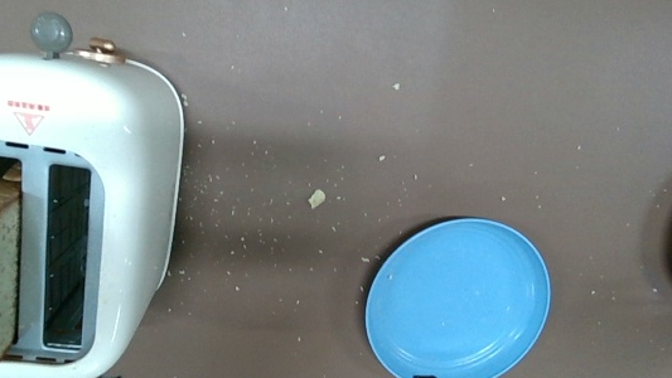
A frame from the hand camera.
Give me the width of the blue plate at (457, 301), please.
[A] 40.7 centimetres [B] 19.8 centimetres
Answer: B
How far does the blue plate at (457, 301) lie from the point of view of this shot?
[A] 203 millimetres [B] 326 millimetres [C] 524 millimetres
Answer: C
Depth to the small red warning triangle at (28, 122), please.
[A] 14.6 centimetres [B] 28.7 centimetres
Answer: B
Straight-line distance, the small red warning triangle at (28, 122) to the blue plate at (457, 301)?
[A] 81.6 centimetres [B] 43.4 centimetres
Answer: B
